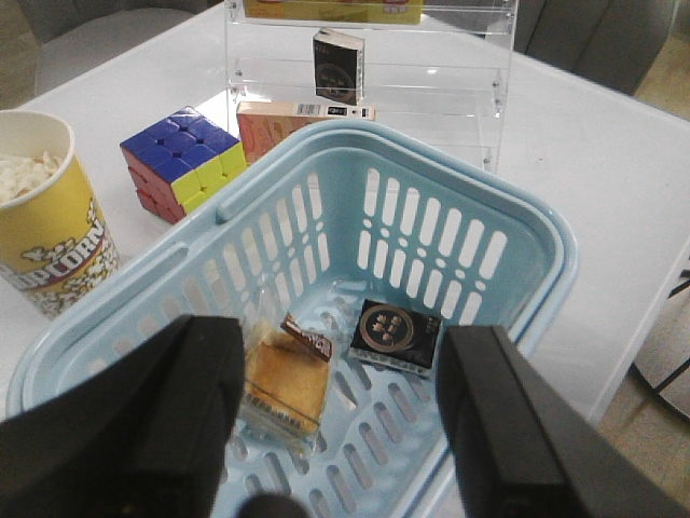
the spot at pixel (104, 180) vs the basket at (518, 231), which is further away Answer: The spot at pixel (104, 180).
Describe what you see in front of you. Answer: A light blue plastic basket with slotted sides sits on a white table, holding a small black box and a clear-wrapped brown item. Around it are a colourful puzzle cube, a yellow popcorn tub and a clear stand with small boxes on it. Your dark gripper fingers reach in from the bottom of the view.
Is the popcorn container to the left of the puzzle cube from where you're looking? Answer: Yes, it's to the left.
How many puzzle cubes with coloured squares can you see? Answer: There is one puzzle cube.
